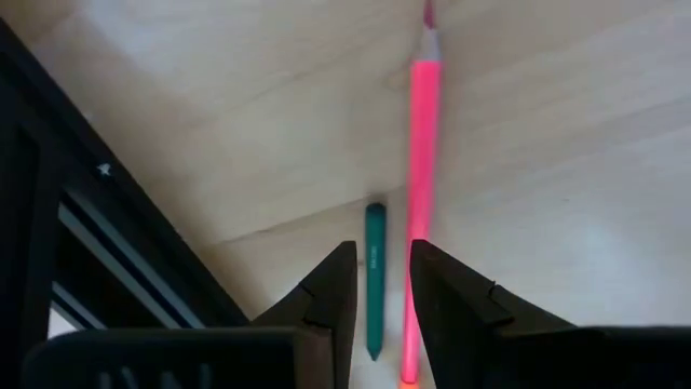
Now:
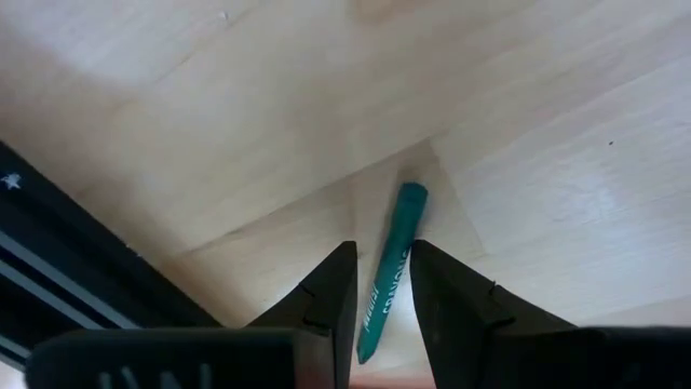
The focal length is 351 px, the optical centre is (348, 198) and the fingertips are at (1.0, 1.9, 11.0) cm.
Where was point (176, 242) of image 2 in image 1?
[215, 233]
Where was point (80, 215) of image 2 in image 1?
[145, 202]
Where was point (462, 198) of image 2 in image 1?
[448, 224]
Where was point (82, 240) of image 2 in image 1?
[144, 222]
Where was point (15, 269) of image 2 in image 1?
[98, 241]
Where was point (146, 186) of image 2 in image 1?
[201, 185]
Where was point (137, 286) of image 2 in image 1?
[179, 265]
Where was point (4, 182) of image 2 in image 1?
[99, 169]
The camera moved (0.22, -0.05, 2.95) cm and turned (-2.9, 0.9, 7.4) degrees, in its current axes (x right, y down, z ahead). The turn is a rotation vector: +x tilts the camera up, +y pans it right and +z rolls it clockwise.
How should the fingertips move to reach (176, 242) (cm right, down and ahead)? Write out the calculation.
Same point in image 1: (215, 233)
Lens distortion: small
Corrected for the turn = (215, 233) rotated by (2.9, -0.9, -7.4) degrees = (214, 233)
Disparity in x = 214 − 176 = 38 px
Pixels from centre = 214 − 348 = -134 px
Depth = (focal length × move right − pixels from centre × move ahead) ÷ disparity = (351 × 0.22 − (-134) × 2.95) ÷ 38 = (77.22 − (-395.3)) ÷ 38 = 472.52 ÷ 38 = 12.4 cm
Right of the camera = (x − centre x) × depth ÷ focal length = (176 − 348) × 12.4 ÷ 351 = -6.1 cm
Down from the camera = (y − centre y) × depth ÷ focal length = (242 − 198) × 12.4 ÷ 351 = 1.6 cm
From the fingertips = (right, down, depth) − fingertips = (-6.1, 1.6, 12.4) − (1.0, 1.9, 11.0) = (-7.1, -0.3, 1.4) cm
Would the fingertips close on that exact spot? no
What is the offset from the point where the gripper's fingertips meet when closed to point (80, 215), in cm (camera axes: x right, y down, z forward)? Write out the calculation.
Same point in image 1: (145, 202)
Lens distortion: small
Corrected for the turn = (145, 202) rotated by (2.9, -0.9, -7.4) degrees = (139, 211)
Disparity in x = 139 − 80 = 59 px
Pixels from centre = 139 − 348 = -209 px
Depth = (focal length × move right − pixels from centre × move ahead) ÷ disparity = (351 × 0.22 − (-209) × 2.95) ÷ 59 = (77.22 − (-616.55)) ÷ 59 = 693.77 ÷ 59 = 11.8 cm
Right of the camera = (x − centre x) × depth ÷ focal length = (80 − 348) × 11.8 ÷ 351 = -9.0 cm
Down from the camera = (y − centre y) × depth ÷ focal length = (215 − 198) × 11.8 ÷ 351 = 0.6 cm
From the fingertips = (right, down, depth) − fingertips = (-9.0, 0.6, 11.8) − (1.0, 1.9, 11.0) = (-10.0, -1.3, 0.8) cm
Would the fingertips close on that exact spot? no
